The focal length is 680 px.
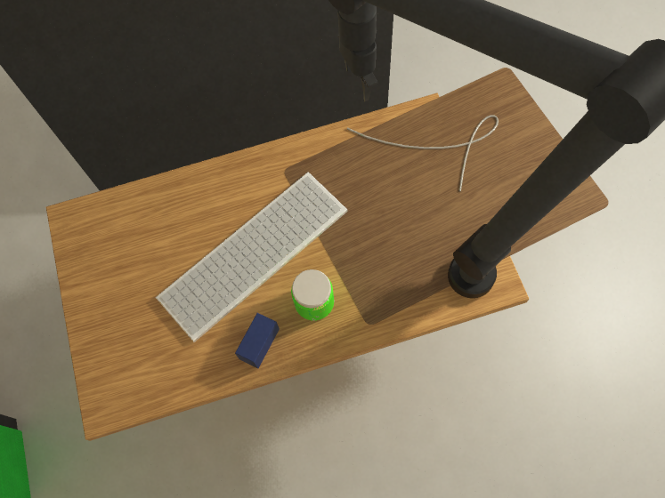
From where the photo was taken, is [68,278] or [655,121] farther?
[68,278]

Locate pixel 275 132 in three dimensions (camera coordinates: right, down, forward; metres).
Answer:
(-0.181, -0.369, 2.164)

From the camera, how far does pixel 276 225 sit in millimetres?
1481

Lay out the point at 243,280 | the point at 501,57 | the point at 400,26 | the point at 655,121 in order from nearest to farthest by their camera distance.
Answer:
the point at 655,121 < the point at 501,57 < the point at 243,280 < the point at 400,26

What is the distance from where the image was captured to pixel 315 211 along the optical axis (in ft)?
4.889

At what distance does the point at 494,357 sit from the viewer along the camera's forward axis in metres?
2.055

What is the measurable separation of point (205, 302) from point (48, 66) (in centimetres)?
70.6

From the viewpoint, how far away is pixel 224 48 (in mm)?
1742

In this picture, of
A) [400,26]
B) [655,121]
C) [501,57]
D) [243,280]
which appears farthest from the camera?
[400,26]

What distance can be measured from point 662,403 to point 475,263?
3.574 feet

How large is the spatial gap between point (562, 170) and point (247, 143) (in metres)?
1.438

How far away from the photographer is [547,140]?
1.553 meters

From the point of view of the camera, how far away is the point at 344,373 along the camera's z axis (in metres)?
2.054

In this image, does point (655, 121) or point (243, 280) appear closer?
point (655, 121)

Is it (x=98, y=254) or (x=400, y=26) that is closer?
(x=98, y=254)

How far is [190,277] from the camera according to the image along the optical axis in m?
1.443

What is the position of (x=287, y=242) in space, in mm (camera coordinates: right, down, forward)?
(-96, -14, 1465)

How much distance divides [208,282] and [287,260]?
174 millimetres

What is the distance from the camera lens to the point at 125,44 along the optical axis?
162.4cm

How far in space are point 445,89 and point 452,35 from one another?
1.629 meters

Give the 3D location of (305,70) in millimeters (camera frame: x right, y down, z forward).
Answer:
(-76, -504, 1926)

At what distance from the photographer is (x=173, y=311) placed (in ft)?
4.657

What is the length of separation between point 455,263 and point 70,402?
1.302 m
